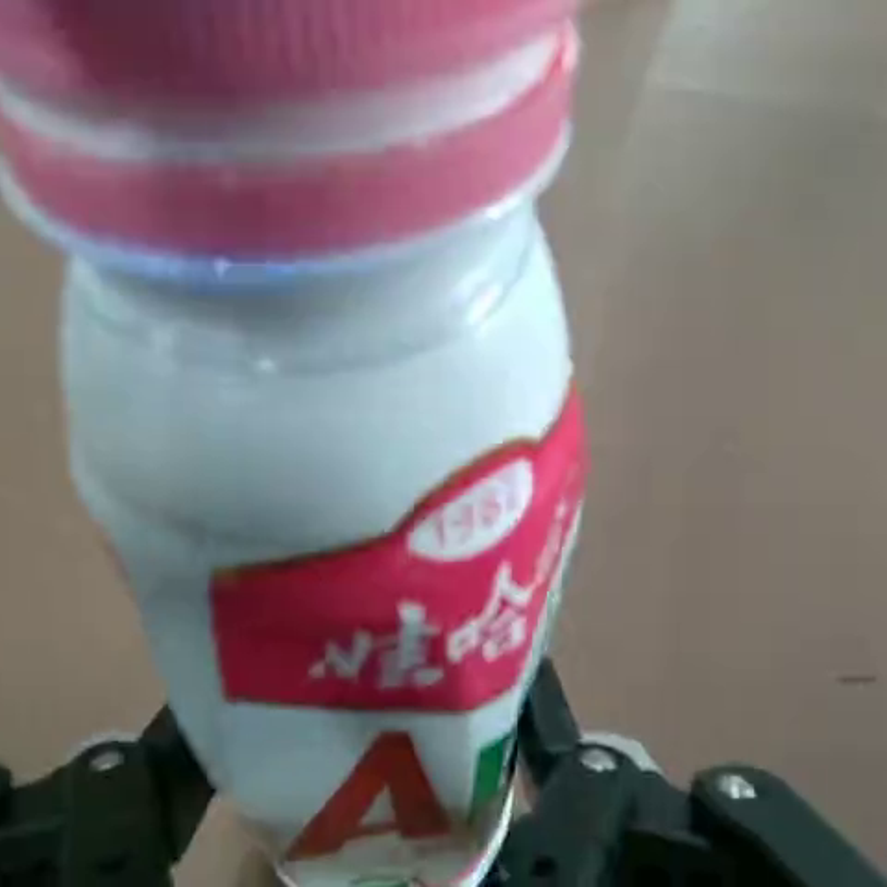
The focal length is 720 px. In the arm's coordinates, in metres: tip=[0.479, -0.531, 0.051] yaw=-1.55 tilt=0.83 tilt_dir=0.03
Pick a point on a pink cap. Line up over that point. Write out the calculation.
Pink cap: pixel (265, 93)
Where the gripper would land: (392, 760)
Error right in the image ≈ 0.003 m
Error up in the image ≈ -0.016 m (measured in the arm's xy plane; from this camera angle, the point appears above the landing spot)
Image right, in the arm's axes = (cos(yaw), sin(yaw)) = (cos(-1.55), sin(-1.55)) = (0.021, -1.000)
Image up, in the arm's axes = (-sin(yaw), cos(yaw)) = (1.000, 0.021)
Move = error right × image right + error up × image up = 0.003 × (0.021, -1.000) + (-0.016) × (1.000, 0.021) = (-0.016, -0.003) m
Goal = tip + move = (0.479, -0.531) + (-0.016, -0.003) = (0.463, -0.534) m
Distance to move = √((-0.016)² + (-0.003)²) = 0.016 m
Lined up already (within 0.02 m)? 0.016 < 0.02, so yes
